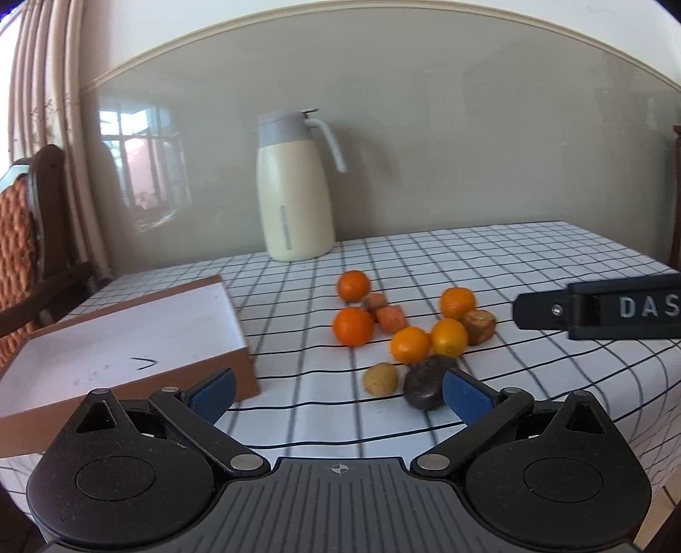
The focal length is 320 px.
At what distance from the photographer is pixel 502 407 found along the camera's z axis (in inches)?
3.17

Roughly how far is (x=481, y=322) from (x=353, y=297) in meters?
0.16

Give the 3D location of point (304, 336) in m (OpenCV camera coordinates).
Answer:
(-0.038, 0.043, 0.330)

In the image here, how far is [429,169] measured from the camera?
639mm

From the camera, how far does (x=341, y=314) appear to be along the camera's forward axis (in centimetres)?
29.6

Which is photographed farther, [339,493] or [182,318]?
[182,318]

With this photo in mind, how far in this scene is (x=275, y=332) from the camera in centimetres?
34.6

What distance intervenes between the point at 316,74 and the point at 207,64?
259 millimetres

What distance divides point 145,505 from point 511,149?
2.674 ft

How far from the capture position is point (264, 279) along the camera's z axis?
0.51 meters

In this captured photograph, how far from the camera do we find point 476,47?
0.52m

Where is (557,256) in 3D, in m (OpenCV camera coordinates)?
(0.368, -0.065, 0.445)

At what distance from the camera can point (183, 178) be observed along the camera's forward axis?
0.64 metres

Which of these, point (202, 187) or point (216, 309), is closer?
point (216, 309)

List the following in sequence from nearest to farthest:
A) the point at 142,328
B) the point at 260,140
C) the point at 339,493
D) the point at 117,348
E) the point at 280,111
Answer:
the point at 339,493 → the point at 117,348 → the point at 142,328 → the point at 260,140 → the point at 280,111

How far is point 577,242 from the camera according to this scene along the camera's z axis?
1.613ft

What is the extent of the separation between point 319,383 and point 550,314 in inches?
7.32

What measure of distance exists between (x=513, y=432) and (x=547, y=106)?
2.769ft

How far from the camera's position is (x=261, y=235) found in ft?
2.27

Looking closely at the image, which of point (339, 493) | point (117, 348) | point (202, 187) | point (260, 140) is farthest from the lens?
point (202, 187)

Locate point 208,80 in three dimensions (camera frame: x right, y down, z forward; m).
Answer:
(-0.296, -0.483, 0.553)

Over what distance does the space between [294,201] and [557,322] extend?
0.48m

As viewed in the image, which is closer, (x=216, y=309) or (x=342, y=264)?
(x=216, y=309)
